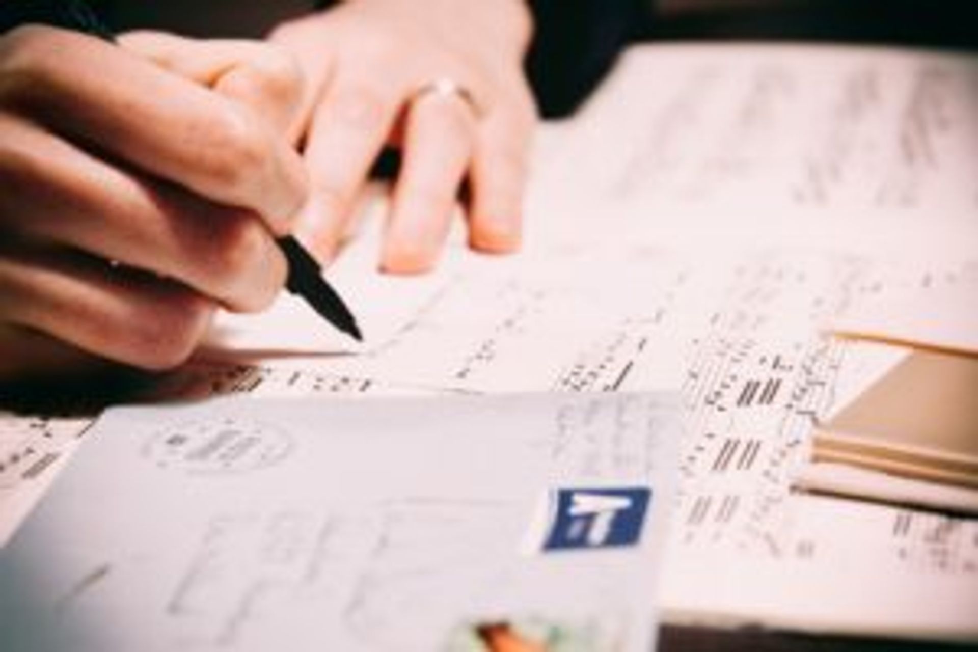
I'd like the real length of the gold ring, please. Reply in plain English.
In the real world, the longest dimension of the gold ring is about 20 mm.
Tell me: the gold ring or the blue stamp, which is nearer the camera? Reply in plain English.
Comparing the gold ring and the blue stamp, the smaller distance from the camera belongs to the blue stamp.
